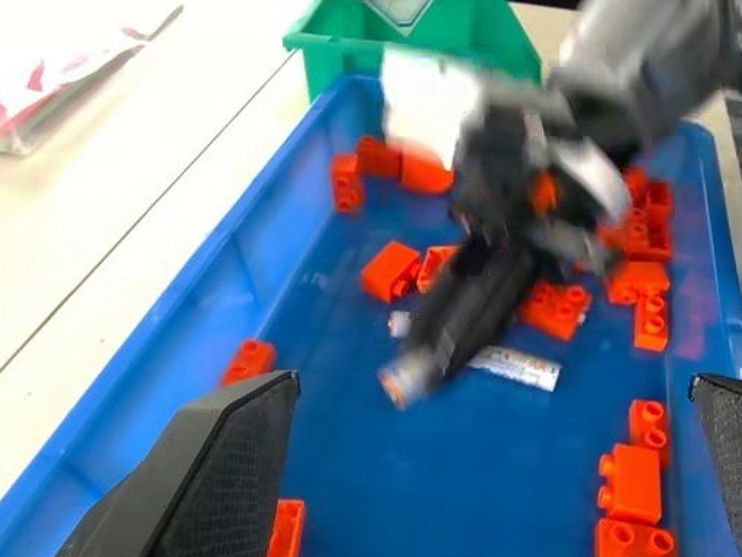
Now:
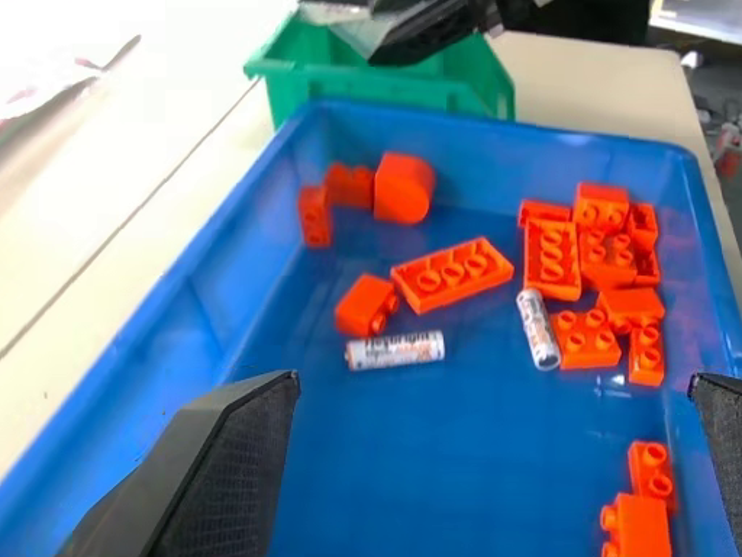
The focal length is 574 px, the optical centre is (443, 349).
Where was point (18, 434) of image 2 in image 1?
[80, 373]
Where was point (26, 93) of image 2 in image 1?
[78, 62]
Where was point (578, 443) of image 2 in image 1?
[583, 399]
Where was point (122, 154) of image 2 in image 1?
[166, 121]
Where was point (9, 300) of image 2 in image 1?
[68, 255]
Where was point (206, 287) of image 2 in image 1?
[248, 245]
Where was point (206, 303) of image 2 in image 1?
[247, 261]
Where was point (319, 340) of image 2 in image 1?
[346, 300]
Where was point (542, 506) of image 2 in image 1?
[546, 454]
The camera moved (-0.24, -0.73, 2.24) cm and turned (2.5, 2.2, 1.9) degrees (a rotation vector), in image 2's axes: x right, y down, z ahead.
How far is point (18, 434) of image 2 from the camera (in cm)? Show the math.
In image 1: (80, 373)
Lens distortion: too large to triangulate
Estimated depth ≈ 23.7 cm
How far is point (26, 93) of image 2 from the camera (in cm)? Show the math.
In image 1: (78, 62)
Lens distortion: too large to triangulate
Estimated depth ≈ 41.3 cm
